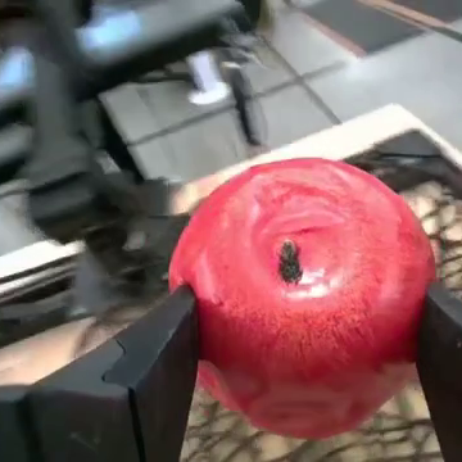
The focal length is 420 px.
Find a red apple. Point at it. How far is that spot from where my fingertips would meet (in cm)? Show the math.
Where the fingertips would meet: at (293, 303), depth ≈ 10.9 cm
Red apple: at (303, 261), depth ≈ 9.0 cm
Forward = object depth − fingertip depth = 9.0 − 10.9 = -1.9 cm
Right of the fingertips ≈ 0.0 cm
Down from the fingertips ≈ -1.2 cm
Total distance = √(forward² + right² + down²) = √((-1.9)² + 0.0² + (-1.2)²) = 2.2 cm
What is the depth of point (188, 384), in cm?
9.0
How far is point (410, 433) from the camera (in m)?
0.28
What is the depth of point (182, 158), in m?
2.34
